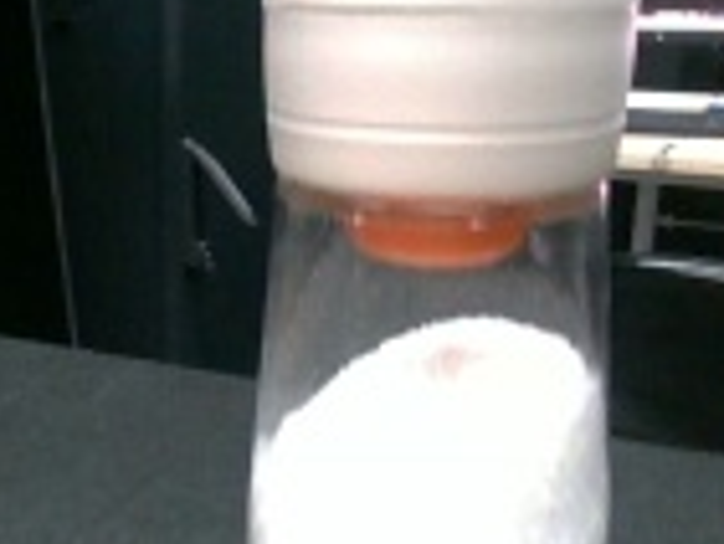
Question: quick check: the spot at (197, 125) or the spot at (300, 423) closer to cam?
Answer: The spot at (300, 423)

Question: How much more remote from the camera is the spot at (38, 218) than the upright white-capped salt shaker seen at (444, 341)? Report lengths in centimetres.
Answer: 122.8cm

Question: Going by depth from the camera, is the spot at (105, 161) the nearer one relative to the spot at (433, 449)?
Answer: No

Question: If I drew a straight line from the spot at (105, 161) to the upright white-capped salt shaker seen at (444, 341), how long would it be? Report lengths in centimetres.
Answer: 156.7cm

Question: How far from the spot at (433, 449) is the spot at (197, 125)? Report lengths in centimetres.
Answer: 162.2cm

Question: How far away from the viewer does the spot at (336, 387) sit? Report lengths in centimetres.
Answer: 18.5cm

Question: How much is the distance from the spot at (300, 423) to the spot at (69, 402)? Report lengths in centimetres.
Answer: 19.5cm

